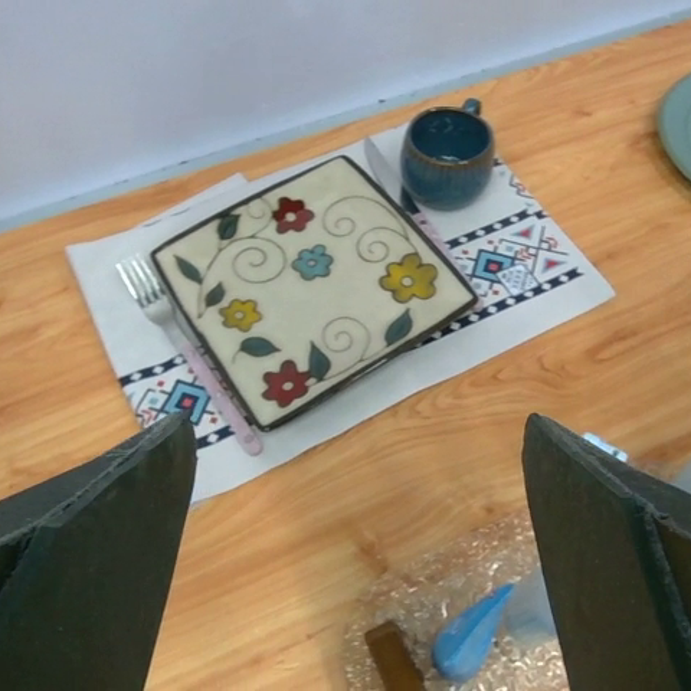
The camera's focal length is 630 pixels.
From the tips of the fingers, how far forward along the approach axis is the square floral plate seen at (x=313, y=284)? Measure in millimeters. 306 mm
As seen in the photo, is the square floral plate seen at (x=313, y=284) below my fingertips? no
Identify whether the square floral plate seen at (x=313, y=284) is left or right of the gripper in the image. left
